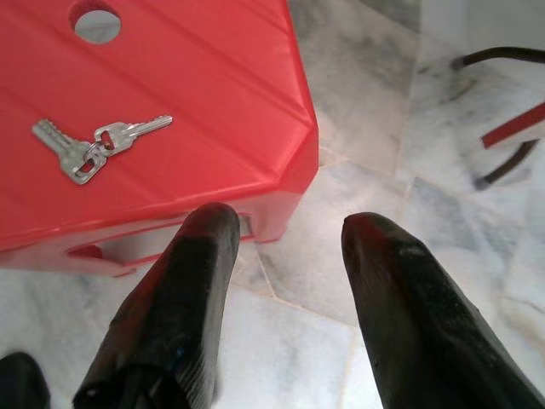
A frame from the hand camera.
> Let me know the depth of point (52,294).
59.2 centimeters
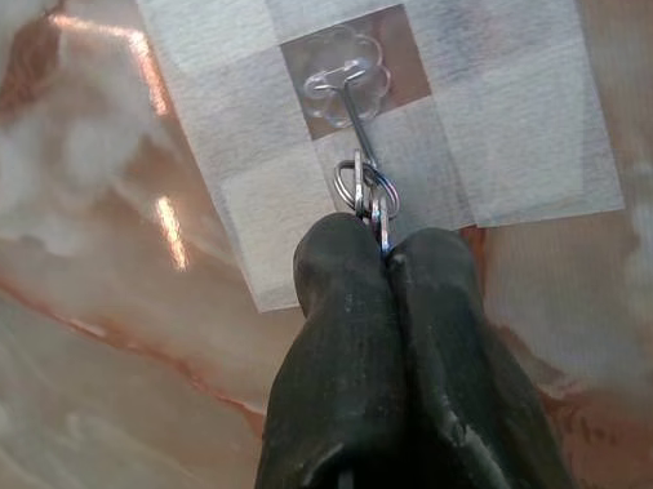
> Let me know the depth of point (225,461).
19.2 centimeters
